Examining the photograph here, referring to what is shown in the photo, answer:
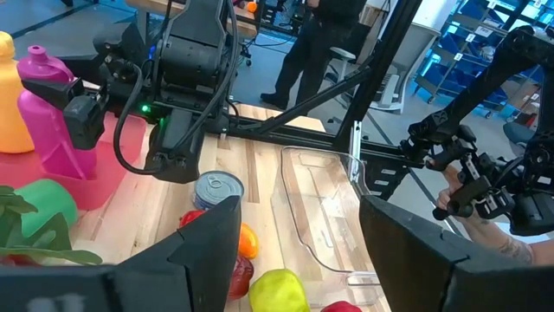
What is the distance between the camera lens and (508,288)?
0.05 meters

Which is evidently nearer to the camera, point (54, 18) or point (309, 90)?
point (309, 90)

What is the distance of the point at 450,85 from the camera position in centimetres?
442.9

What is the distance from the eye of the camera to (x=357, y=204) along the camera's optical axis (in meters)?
0.61

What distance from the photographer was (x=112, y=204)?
43.3 centimetres

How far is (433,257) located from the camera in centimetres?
6.5

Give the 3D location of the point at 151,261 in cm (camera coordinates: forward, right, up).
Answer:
(5.9, -2.7, -2.2)

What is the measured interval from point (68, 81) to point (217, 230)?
39.1 cm

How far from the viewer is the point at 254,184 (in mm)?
566

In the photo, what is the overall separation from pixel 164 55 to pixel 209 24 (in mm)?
64

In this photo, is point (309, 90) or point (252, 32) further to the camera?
point (309, 90)

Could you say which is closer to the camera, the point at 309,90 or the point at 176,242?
the point at 176,242

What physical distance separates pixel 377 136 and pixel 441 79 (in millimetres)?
2374

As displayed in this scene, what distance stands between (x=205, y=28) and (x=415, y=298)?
12.77 inches

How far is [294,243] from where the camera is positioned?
1.561 feet

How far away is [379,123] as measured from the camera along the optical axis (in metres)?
3.13

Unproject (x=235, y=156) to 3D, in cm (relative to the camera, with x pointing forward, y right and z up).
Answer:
(62.4, -9.5, 0.5)
